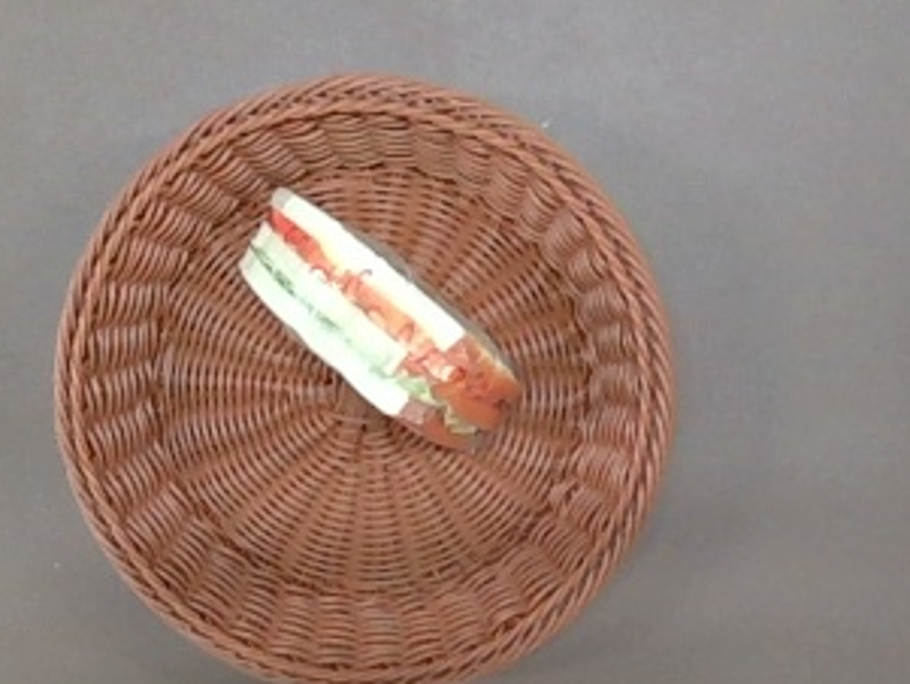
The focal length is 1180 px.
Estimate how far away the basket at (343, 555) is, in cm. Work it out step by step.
Actual size ≈ 29.0 cm
Opposite edges: (146, 167), (582, 604)
Size in the image = √((582 - 146)² + (604 - 167)²) = 617 px
Distance from the camera = focal length · actual size / size in the image = 1180 · 29.0 / 617 = 55.5 cm
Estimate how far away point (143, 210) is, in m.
0.54
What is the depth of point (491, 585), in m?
0.60
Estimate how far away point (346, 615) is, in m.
0.61
